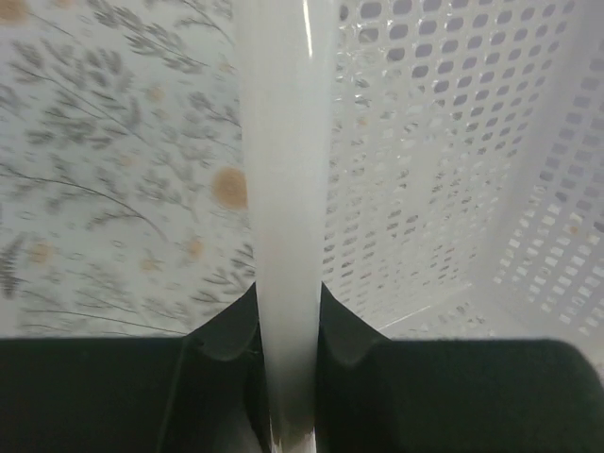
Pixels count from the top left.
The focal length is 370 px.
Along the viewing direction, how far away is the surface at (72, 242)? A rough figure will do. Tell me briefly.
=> It's about 28 cm away.
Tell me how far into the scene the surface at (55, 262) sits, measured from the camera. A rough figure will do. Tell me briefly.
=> Estimated at 28 cm.
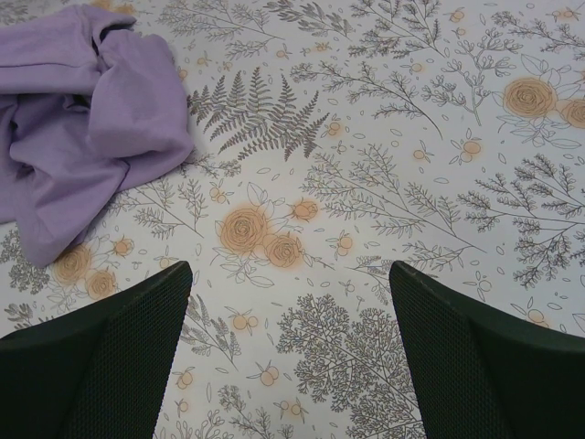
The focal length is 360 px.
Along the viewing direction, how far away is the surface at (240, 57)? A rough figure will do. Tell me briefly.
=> It's about 37 cm away.
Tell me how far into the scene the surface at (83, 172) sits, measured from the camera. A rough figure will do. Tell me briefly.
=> Estimated at 33 cm.
